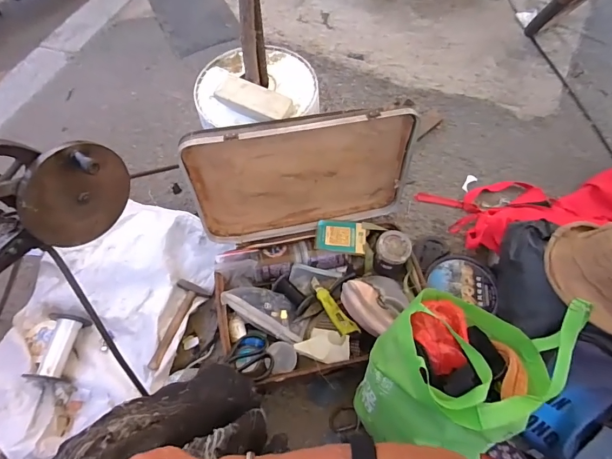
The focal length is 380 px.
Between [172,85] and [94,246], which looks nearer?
[94,246]

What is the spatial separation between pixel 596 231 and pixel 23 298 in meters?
1.362

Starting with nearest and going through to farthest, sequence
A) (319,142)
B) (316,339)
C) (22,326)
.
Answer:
(319,142)
(316,339)
(22,326)

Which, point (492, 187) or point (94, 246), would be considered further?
point (492, 187)

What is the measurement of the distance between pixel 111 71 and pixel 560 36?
1.783m

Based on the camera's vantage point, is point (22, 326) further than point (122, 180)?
Yes

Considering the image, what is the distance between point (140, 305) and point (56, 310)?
20.7 cm

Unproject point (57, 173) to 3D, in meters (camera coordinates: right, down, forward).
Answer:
(-0.357, -0.081, 0.550)

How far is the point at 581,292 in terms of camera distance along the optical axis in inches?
29.78

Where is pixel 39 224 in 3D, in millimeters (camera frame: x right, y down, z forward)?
(-388, -8, 559)

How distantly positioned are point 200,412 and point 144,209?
67.3 cm

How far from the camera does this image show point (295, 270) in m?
0.963

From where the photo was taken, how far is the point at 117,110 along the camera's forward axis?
1331mm

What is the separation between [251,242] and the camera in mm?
988

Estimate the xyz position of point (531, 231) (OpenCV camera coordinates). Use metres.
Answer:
(0.511, 0.005, 0.876)

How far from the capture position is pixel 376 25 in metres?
1.643

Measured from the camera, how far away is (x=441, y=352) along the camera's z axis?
649mm

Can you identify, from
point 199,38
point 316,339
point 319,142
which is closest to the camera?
point 319,142

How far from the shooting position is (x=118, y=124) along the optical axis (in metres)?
1.281

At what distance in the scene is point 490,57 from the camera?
4.807 feet

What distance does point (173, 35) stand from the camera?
1510mm

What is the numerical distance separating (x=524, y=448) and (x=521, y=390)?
273mm

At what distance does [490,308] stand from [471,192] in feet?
1.120
